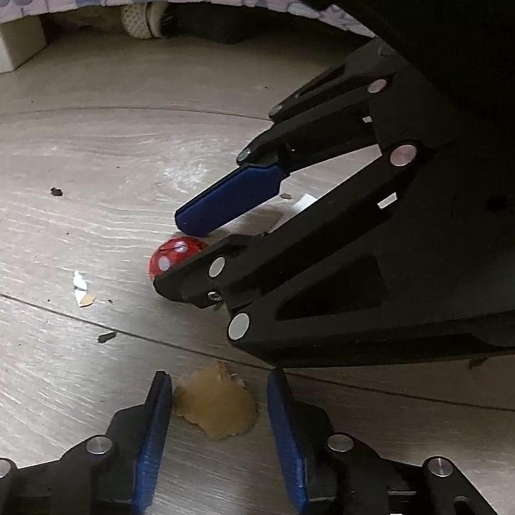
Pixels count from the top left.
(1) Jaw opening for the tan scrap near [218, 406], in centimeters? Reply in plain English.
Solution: Roughly 2.8 cm.
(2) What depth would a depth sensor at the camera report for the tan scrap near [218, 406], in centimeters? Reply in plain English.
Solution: It's roughly 12.5 cm from the lens.
